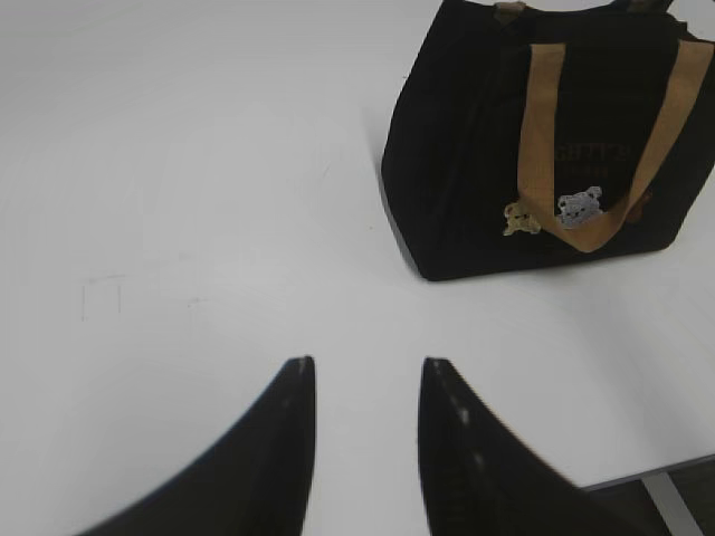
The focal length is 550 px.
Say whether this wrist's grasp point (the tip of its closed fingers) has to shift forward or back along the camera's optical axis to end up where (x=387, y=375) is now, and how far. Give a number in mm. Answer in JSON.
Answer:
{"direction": "forward", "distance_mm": 261}

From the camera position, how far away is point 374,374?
1.250 feet

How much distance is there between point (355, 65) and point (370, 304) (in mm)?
356

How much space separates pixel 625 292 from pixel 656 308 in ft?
0.082

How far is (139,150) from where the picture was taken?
534mm

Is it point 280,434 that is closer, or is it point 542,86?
point 280,434

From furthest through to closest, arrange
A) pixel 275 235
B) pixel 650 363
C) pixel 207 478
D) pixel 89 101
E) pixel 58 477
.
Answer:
pixel 89 101, pixel 275 235, pixel 650 363, pixel 58 477, pixel 207 478

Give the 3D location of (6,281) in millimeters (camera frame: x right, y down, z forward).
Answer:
(-267, 22, 417)

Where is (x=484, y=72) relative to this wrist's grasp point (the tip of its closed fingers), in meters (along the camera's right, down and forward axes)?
(0.072, -0.141, 0.210)

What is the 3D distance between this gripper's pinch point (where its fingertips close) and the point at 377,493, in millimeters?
235

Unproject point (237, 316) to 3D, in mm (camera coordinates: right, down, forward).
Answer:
(-92, 48, 408)

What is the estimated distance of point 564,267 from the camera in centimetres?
45.6

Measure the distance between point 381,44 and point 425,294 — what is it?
0.399 metres

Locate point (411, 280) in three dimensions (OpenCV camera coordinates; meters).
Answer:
(0.041, 0.023, 0.439)

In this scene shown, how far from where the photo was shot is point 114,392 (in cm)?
36.3

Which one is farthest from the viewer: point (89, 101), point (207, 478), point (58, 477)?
point (89, 101)

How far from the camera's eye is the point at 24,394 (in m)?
0.358

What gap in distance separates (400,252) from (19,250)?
0.999 feet

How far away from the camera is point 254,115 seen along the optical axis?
22.98 inches

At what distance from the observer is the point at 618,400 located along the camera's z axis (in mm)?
377

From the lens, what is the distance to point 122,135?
21.57 inches

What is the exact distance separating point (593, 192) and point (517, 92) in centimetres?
10.7

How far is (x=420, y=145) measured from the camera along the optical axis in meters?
0.408

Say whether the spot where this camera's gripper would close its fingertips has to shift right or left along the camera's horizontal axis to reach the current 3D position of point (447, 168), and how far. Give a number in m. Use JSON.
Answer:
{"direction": "right", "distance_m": 0.057}

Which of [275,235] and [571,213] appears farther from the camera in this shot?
[275,235]

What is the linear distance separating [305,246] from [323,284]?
4.4 cm

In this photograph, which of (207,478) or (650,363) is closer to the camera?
(207,478)
